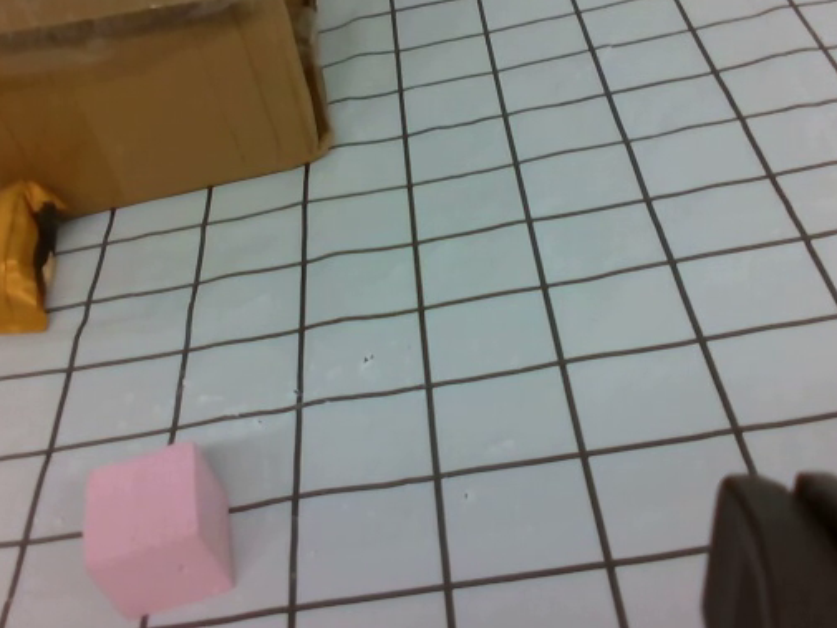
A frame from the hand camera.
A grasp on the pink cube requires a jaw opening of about 5.2 cm.
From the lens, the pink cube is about 32.1 cm away.
